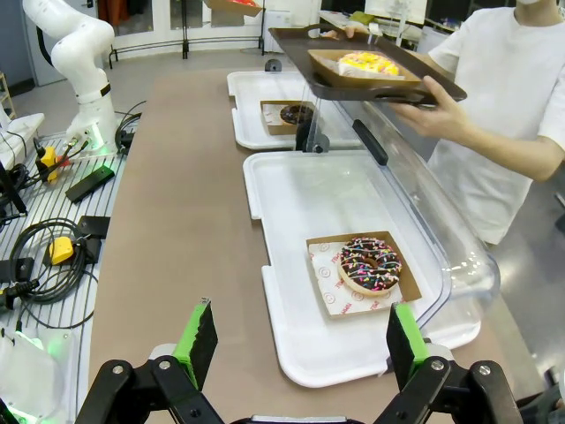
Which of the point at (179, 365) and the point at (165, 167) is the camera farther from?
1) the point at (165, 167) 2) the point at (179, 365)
1)
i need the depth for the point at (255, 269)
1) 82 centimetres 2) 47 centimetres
2)
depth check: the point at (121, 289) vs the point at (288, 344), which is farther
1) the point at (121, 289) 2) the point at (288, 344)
1)
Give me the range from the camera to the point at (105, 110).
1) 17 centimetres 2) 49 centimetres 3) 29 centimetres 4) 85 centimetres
4)
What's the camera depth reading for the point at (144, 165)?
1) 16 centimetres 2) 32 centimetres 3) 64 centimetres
3)
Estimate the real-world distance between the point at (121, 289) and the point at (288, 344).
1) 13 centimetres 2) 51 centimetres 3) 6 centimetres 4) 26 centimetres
4)
